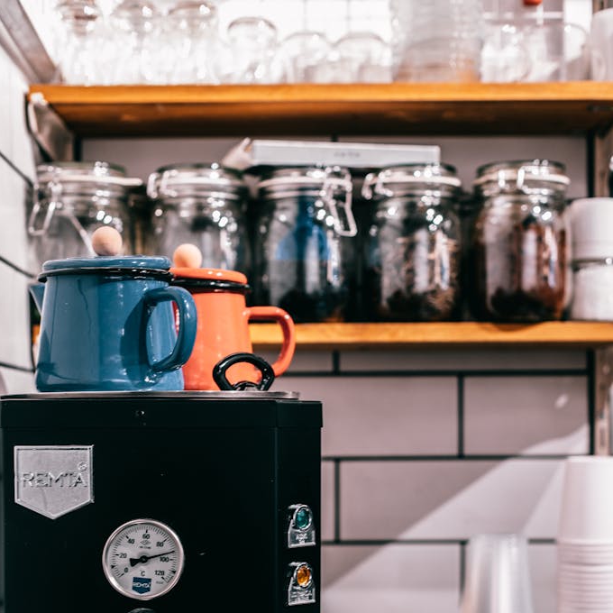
Camera distance of the orange enamel teapot at pixel (226, 327)?
A. 0.72 m
B. 1.38 m
=> B
Depth estimate for the surface at (143, 75), please.
A. 7.12 m
B. 1.60 m
C. 3.38 m
=> B
Is the camera more than 0.59 m away from the blue enamel teapot at pixel (113, 322)?
A. Yes
B. No
=> A
